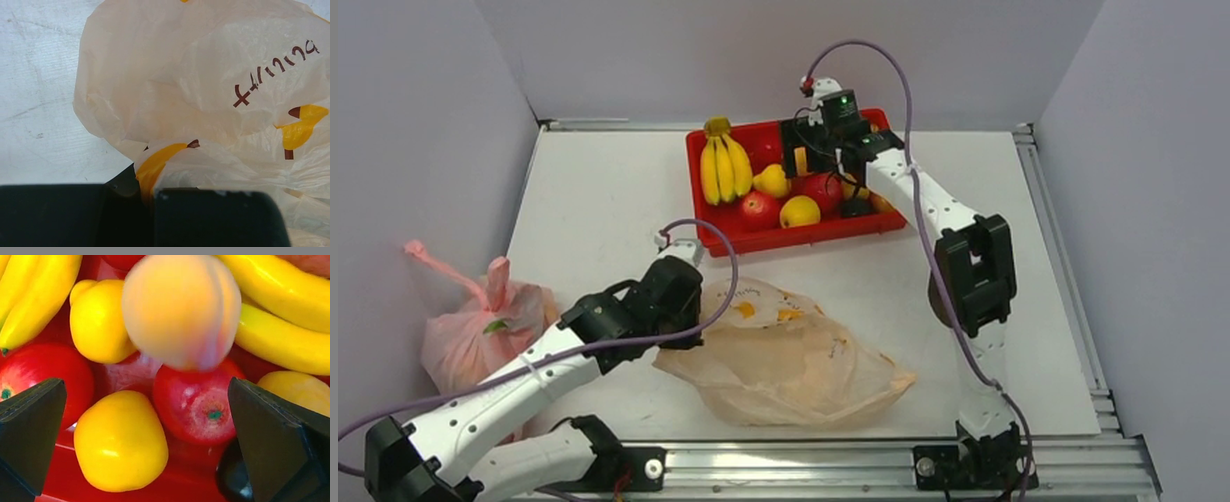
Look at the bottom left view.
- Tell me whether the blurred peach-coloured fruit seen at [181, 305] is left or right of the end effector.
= right
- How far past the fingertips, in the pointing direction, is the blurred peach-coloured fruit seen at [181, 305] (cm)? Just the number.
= 4.8
